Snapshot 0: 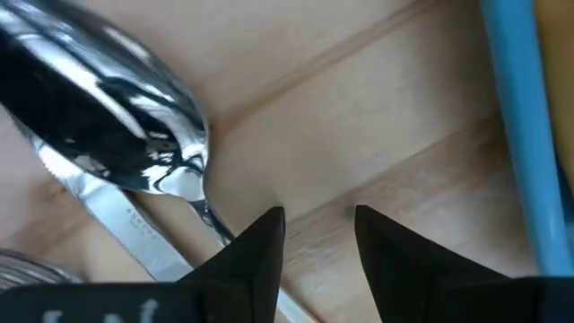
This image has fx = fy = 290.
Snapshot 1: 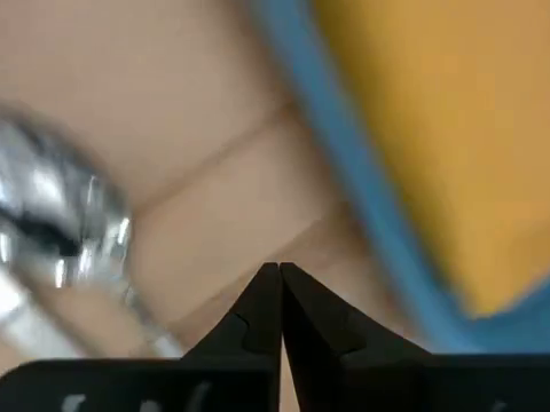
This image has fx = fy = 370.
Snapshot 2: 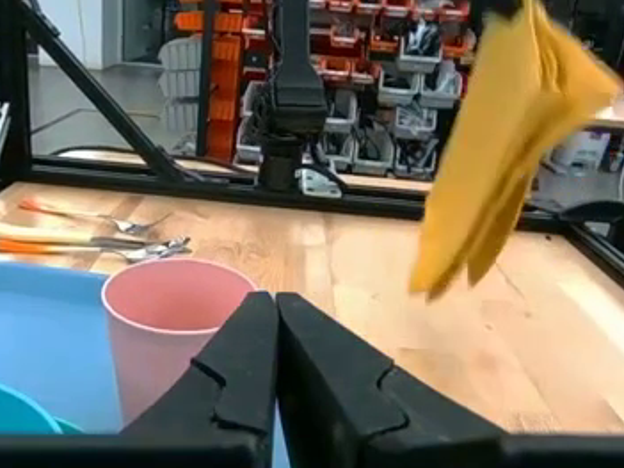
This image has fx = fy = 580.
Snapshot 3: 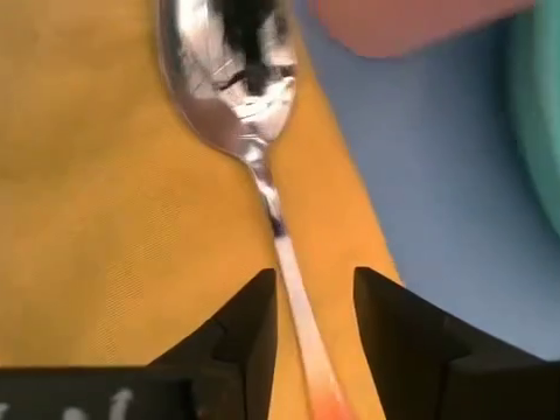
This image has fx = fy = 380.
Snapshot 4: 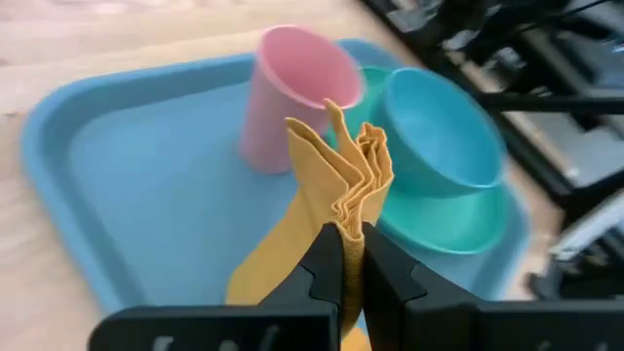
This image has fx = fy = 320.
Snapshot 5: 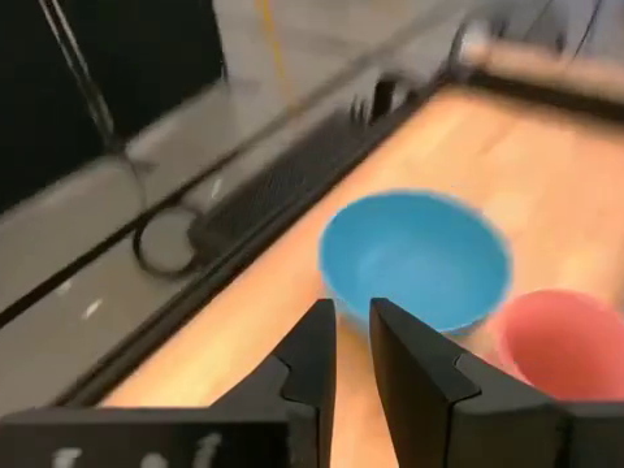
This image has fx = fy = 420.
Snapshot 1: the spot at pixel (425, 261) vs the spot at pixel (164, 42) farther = the spot at pixel (425, 261)
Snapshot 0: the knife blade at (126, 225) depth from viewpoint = 0.103 m
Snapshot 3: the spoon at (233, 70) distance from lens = 0.119 m
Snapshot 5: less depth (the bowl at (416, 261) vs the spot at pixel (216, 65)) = the bowl at (416, 261)
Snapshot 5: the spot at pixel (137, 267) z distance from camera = 1.593 m
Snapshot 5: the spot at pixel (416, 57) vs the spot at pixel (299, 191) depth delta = 2.144 m
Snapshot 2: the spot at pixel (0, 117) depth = 0.693 m
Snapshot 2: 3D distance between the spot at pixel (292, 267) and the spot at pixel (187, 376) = 0.533 m
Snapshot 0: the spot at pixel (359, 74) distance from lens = 0.089 m
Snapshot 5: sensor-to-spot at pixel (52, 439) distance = 0.035 m
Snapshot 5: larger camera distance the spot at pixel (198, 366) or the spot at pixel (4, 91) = the spot at pixel (4, 91)
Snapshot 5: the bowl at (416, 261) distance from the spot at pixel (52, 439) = 0.371 m
